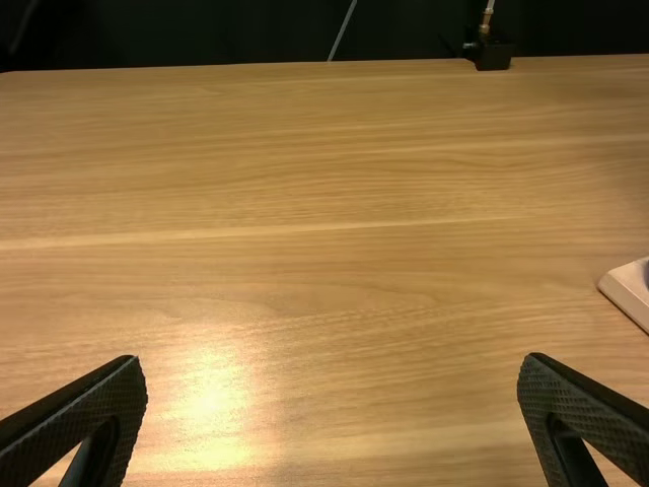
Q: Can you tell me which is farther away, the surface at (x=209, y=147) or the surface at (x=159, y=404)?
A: The surface at (x=209, y=147)
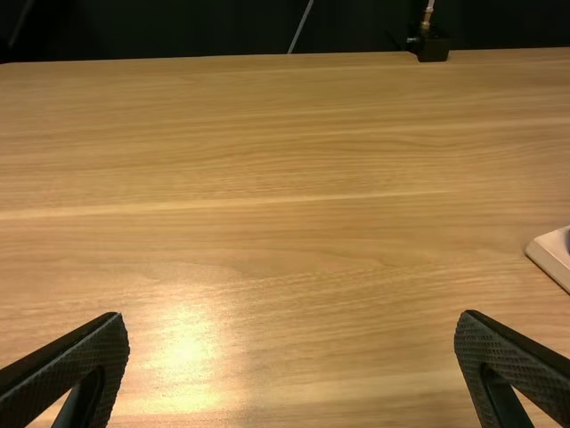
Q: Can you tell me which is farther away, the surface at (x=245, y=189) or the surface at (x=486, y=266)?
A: The surface at (x=245, y=189)
